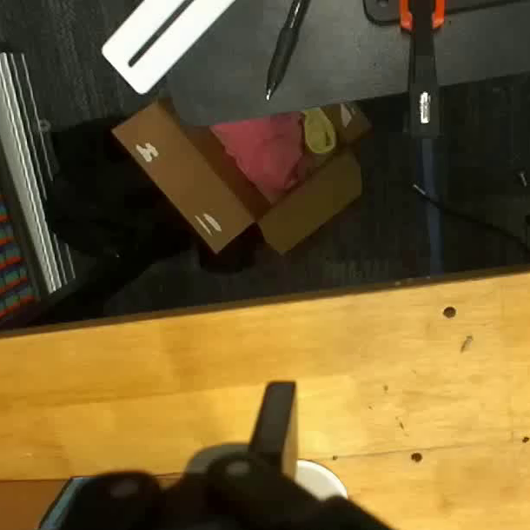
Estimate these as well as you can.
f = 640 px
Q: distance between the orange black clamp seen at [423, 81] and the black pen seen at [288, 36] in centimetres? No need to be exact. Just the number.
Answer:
10
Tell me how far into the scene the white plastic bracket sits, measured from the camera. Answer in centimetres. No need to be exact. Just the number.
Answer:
45
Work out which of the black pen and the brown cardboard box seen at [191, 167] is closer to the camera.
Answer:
black pen
